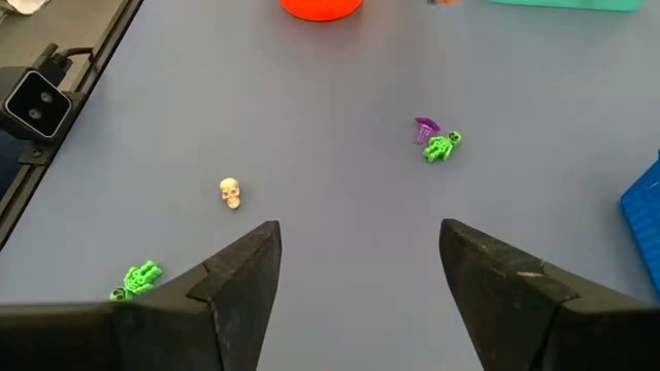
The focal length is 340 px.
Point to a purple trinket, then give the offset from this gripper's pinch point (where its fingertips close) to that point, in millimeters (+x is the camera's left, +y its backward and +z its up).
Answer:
[425,128], offset (-73, -181, 68)

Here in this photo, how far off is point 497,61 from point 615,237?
0.189 meters

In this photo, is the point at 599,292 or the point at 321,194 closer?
the point at 599,292

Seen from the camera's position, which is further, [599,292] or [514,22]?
[514,22]

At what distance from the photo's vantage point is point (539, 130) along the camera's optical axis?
29.4 cm

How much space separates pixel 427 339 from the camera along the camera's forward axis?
0.720ft

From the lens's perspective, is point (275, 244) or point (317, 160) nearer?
point (275, 244)

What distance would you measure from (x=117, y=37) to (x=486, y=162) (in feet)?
1.297

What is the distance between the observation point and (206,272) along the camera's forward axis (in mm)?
69

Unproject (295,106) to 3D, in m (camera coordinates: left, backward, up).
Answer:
(0.031, -0.309, 0.072)

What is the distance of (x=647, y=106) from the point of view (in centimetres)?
30.4

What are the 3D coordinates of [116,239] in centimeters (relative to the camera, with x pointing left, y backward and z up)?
(16.3, -25.4, -4.2)

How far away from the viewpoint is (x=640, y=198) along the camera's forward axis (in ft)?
0.777

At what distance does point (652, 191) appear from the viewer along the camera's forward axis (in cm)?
22.7

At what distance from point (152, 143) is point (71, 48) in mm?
157

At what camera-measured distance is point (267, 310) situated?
93 mm

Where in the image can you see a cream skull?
(229,193)

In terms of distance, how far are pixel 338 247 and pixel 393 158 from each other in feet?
0.297

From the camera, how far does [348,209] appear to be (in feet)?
0.860
